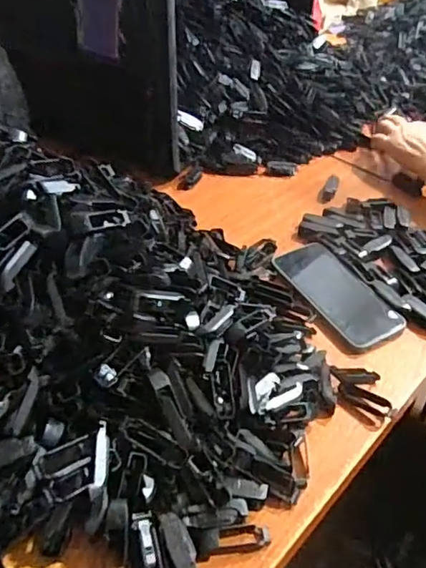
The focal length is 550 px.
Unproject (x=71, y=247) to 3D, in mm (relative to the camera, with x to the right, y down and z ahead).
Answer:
(-114, -31, 456)

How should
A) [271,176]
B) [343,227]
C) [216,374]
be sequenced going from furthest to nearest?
[271,176] → [343,227] → [216,374]

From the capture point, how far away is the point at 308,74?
37.13 inches

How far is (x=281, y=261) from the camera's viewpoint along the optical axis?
0.67 m

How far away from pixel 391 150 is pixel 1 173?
23.42 inches

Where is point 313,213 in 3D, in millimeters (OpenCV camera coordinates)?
(137, -97, 736)

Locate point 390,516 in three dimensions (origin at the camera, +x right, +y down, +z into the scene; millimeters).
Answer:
(281, 364, 883)

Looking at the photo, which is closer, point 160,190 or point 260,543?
point 260,543

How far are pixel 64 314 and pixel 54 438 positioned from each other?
94 mm

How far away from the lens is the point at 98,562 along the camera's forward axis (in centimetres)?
41.5

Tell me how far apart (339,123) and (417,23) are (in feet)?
1.77

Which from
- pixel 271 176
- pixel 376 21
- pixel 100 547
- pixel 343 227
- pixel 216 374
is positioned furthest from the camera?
pixel 376 21

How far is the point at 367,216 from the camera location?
74.0 cm

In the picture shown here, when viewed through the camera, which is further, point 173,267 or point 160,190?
point 160,190

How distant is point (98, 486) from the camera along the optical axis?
421mm

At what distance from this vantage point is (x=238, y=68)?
89.5 centimetres

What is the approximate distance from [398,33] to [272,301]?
100.3cm

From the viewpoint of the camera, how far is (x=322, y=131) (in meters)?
0.89

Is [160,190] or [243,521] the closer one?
[243,521]

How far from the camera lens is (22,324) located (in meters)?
0.44

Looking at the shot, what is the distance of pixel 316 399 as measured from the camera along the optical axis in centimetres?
51.6

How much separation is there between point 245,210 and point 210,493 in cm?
42.9

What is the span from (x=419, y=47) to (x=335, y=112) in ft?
1.49
